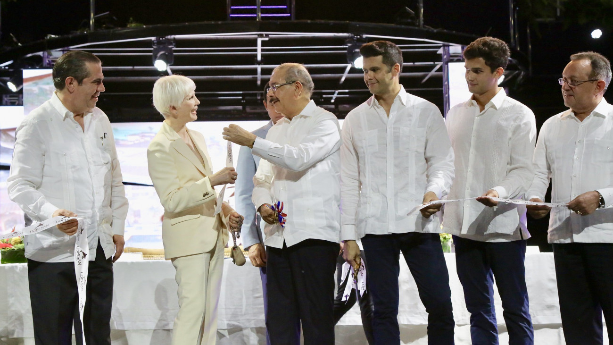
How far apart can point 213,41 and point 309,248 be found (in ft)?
14.5

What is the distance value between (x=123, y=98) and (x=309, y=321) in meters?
6.77

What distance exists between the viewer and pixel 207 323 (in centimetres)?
273

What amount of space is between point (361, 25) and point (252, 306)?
3.21 meters

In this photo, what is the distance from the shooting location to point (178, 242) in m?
2.67

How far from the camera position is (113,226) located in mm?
2811

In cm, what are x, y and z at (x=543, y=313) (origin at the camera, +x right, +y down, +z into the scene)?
(164, 97, 364)

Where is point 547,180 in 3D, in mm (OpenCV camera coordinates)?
(1308, 44, 2869)

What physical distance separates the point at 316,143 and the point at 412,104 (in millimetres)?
579

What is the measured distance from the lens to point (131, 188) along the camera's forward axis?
752cm

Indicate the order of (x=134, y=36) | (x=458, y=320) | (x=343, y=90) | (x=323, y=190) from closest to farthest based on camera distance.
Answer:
1. (x=323, y=190)
2. (x=458, y=320)
3. (x=134, y=36)
4. (x=343, y=90)

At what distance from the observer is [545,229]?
26.6 ft

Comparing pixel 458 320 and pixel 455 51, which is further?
pixel 455 51

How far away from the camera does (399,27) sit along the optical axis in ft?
18.6

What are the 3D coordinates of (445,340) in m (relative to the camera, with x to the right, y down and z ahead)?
(0.66, 0.79, 2.50)

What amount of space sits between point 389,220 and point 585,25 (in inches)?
238

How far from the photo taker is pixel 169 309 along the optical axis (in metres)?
3.59

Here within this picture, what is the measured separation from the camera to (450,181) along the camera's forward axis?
256 cm

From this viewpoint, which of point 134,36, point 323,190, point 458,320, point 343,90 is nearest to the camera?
point 323,190

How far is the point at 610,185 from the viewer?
2.64 meters

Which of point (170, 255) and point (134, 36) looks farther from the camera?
point (134, 36)

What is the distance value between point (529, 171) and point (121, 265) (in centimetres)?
261

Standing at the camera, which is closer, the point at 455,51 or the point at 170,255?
the point at 170,255
